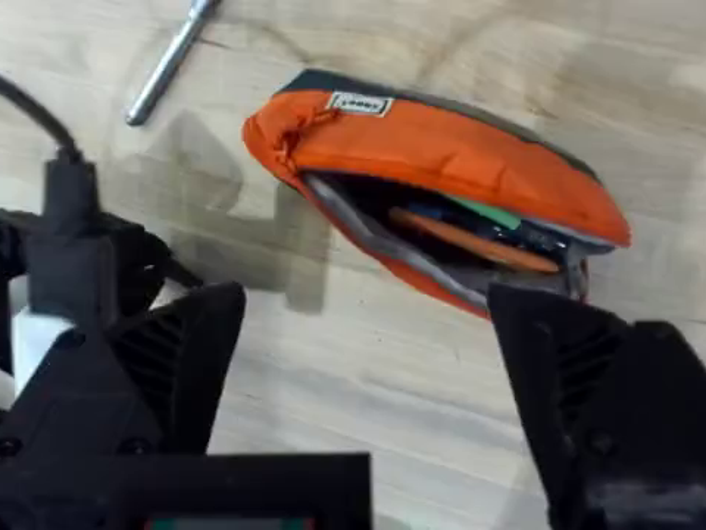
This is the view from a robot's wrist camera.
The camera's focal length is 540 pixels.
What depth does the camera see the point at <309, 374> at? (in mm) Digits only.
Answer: 441
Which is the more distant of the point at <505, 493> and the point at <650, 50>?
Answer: point at <505, 493>
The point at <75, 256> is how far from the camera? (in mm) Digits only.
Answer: 195
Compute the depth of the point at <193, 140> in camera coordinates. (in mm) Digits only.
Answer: 394
